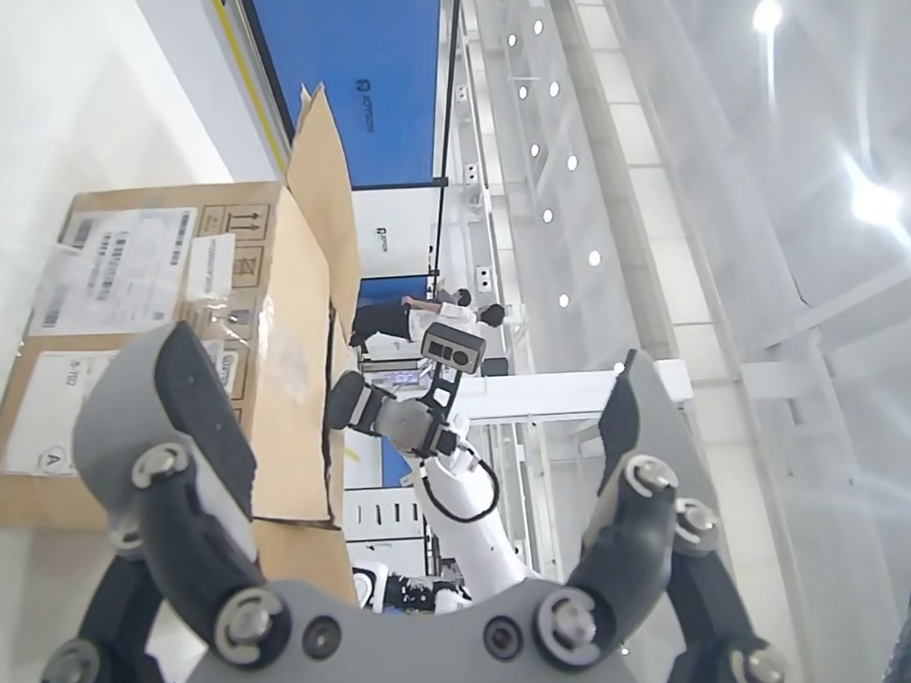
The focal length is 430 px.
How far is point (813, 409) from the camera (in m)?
4.113
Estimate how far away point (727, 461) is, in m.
4.652
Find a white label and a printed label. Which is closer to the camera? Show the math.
White label: pixel (61, 382), depth ≈ 25.5 cm
Printed label: pixel (209, 266), depth ≈ 28.7 cm
Depths: 25.5 < 28.7
Closer: white label
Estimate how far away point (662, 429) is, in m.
0.092
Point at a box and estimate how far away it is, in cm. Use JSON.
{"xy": [257, 266], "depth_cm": 28.9}
